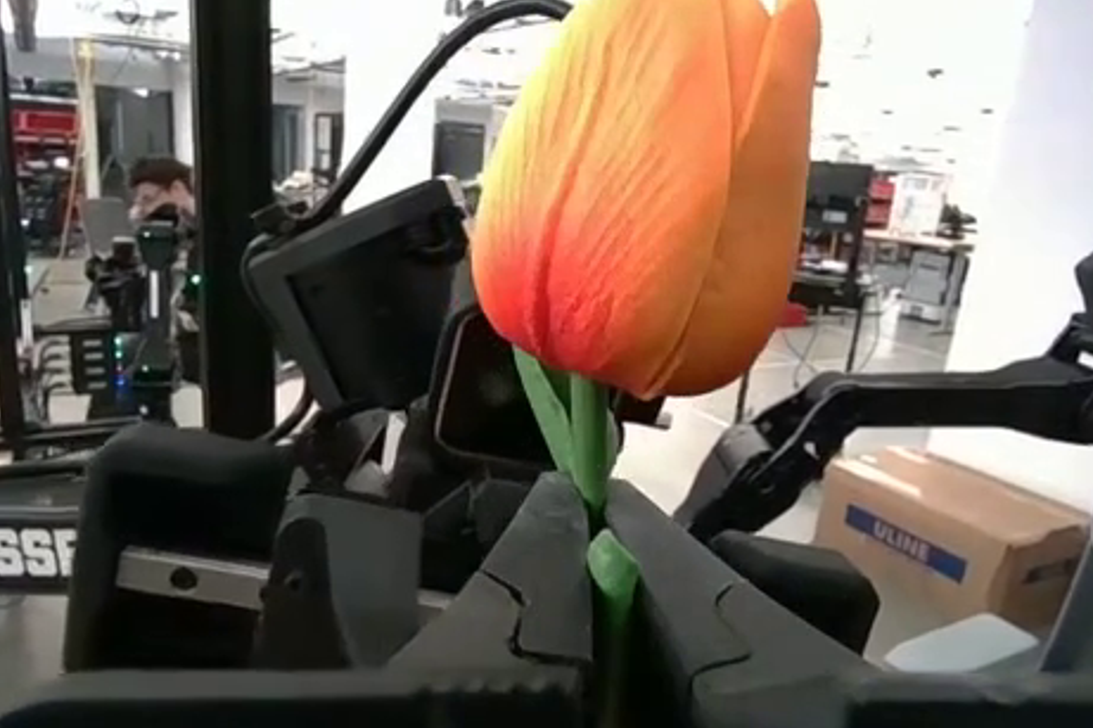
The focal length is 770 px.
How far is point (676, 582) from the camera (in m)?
0.074
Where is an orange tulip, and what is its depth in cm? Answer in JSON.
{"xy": [653, 179], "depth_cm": 8.2}
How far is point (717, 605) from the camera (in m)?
0.069
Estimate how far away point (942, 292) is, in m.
4.245
